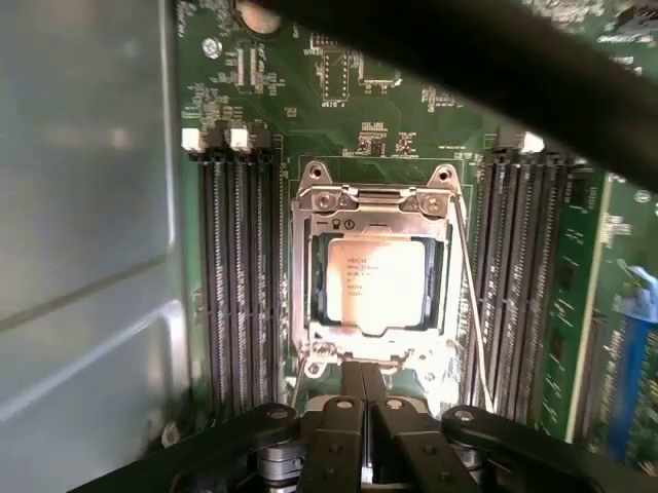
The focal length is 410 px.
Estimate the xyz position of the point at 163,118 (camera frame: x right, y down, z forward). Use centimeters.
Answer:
(-7.1, -5.7, 17.3)

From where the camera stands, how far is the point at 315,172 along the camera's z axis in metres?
0.18

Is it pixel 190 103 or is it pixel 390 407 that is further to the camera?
pixel 190 103

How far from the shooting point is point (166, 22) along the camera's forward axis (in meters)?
0.17

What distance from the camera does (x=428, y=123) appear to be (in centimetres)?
17.1

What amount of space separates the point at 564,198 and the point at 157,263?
172 mm

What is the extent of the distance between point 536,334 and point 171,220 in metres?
0.17

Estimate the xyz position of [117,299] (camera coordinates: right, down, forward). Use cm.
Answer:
(-7.8, 1.8, 14.8)

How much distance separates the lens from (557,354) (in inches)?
6.58

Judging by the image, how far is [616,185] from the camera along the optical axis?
0.17m

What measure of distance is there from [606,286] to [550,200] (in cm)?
4.8

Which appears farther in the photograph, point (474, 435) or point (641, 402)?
point (641, 402)

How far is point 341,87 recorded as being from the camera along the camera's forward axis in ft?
0.56

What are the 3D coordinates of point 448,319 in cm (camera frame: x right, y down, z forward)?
(5.4, 3.1, 18.5)

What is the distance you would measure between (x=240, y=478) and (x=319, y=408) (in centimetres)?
3.0

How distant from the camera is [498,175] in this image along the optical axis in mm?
170

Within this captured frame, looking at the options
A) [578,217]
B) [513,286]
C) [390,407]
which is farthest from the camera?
[513,286]

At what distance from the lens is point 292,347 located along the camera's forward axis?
196mm

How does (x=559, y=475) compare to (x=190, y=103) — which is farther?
(x=190, y=103)

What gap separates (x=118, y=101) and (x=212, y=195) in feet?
0.17

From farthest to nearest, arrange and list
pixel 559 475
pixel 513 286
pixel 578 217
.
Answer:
pixel 513 286, pixel 578 217, pixel 559 475

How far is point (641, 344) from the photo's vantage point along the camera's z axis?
0.560ft
